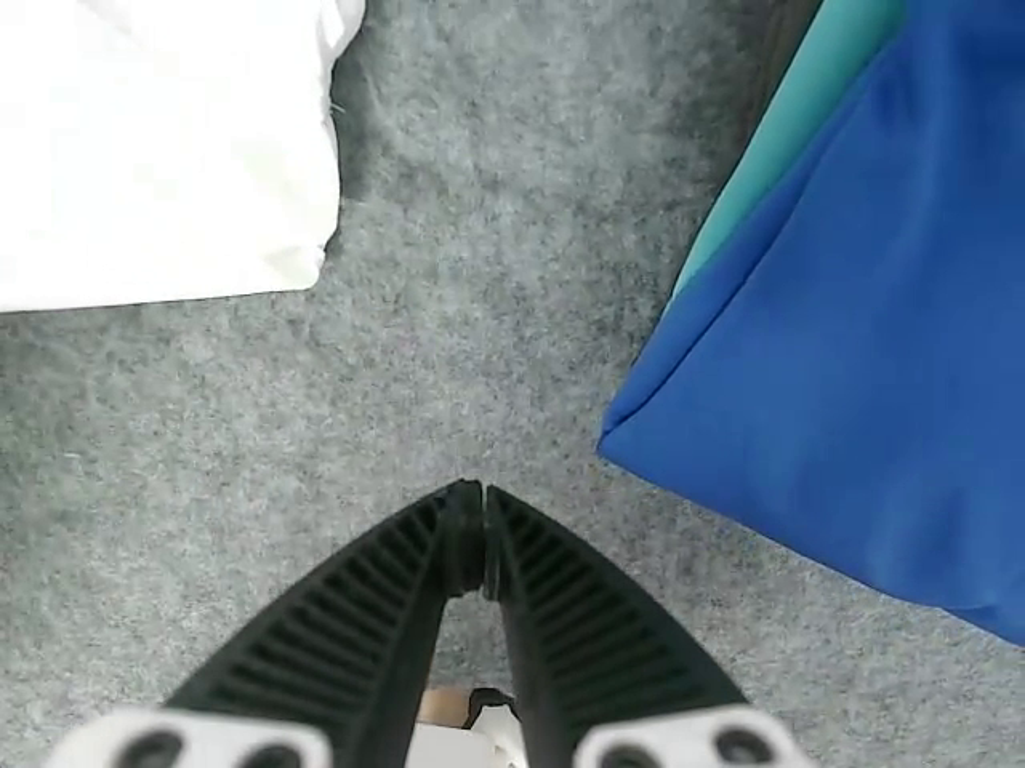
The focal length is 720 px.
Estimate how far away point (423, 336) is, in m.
0.226
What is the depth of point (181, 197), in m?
0.211
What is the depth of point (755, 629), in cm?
26.5
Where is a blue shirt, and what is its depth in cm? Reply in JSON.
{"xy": [865, 354], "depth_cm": 16.3}
